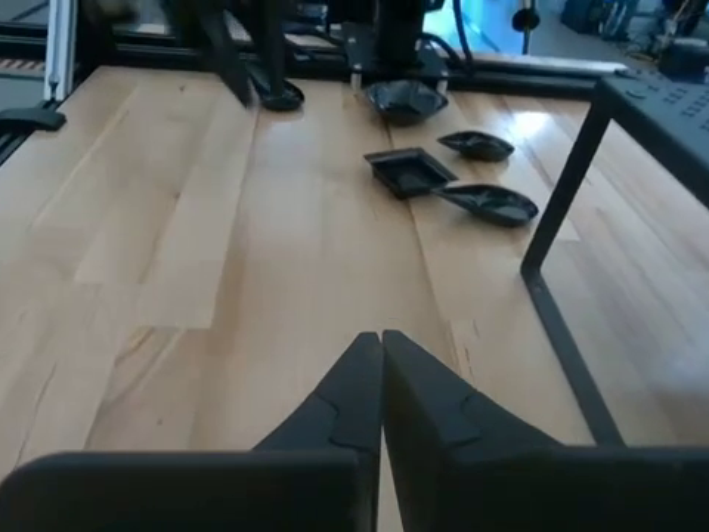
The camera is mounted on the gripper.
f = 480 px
Query: Find the depth of pixel (454, 470).
1: 6 centimeters 2: 1 centimeter 3: 3 centimeters
Result: 1
Query: which is nearer, pixel (700, 250) or pixel (498, 420)
1: pixel (700, 250) 2: pixel (498, 420)
Result: 2
Query: Find the depth of pixel (621, 275).
1: 36 centimeters 2: 17 centimeters
Result: 1
Query: Taking depth into account, what's the distance between pixel (454, 470) and pixel (377, 243)?
1: 16 centimeters 2: 9 centimeters 3: 30 centimeters
Result: 3
Query: What depth does the camera see pixel (95, 237) at?
1: 22 centimeters 2: 32 centimeters
Result: 2
